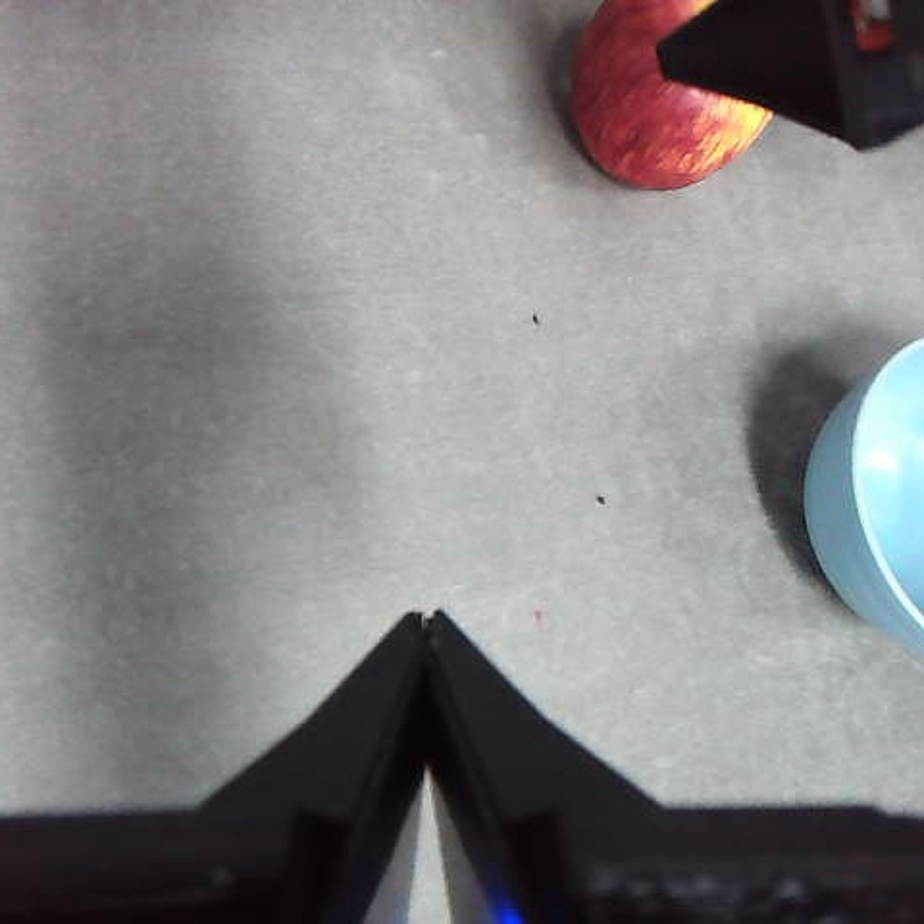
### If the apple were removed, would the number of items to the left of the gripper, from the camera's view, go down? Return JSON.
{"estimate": "no"}

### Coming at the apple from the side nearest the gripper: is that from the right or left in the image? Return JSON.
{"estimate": "left"}

